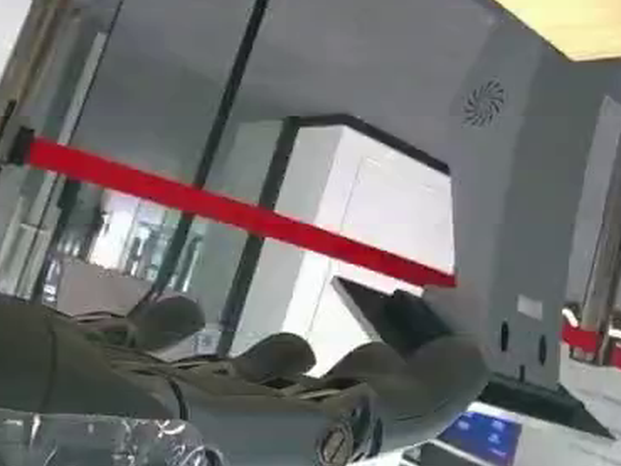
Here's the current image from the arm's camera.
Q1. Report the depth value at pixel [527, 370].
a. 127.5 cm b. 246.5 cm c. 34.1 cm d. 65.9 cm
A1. a. 127.5 cm

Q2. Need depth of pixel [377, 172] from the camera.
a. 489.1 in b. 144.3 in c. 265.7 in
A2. b. 144.3 in

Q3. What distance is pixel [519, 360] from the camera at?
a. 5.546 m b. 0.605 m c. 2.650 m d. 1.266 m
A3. d. 1.266 m

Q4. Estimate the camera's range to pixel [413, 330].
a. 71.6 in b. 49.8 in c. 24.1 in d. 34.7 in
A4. b. 49.8 in

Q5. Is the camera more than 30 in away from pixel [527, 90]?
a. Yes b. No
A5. a. Yes

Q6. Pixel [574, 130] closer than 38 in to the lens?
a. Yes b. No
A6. b. No

